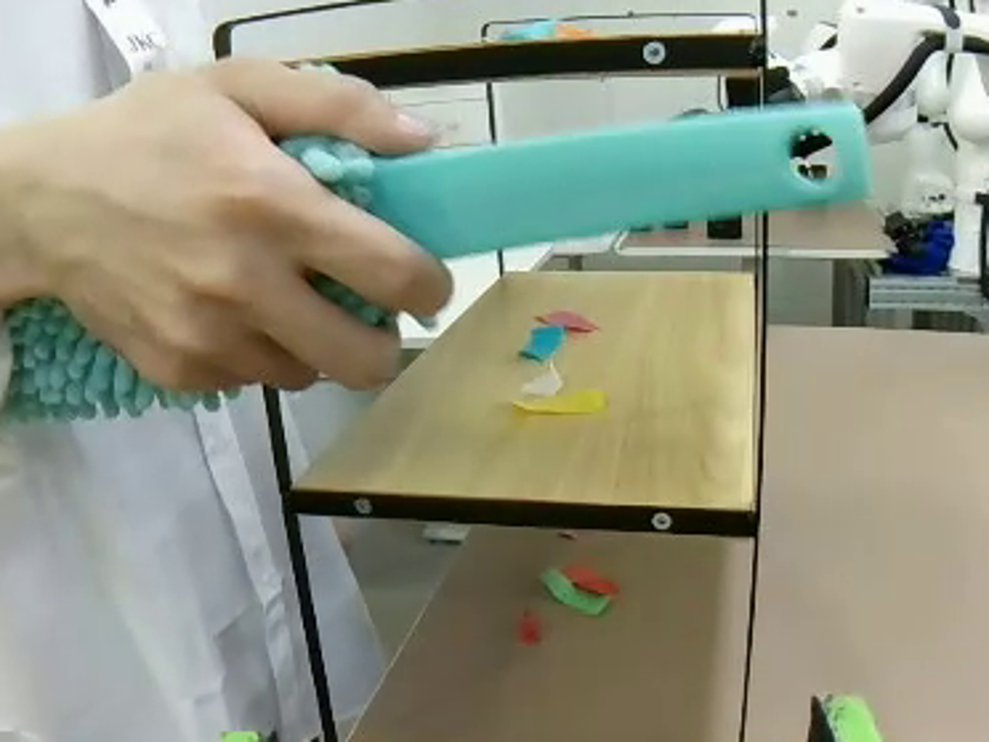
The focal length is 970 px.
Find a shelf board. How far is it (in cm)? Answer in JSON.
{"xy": [626, 698], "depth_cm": 51.5}
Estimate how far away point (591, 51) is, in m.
0.312
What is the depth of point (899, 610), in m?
0.562
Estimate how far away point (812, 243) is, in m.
1.939
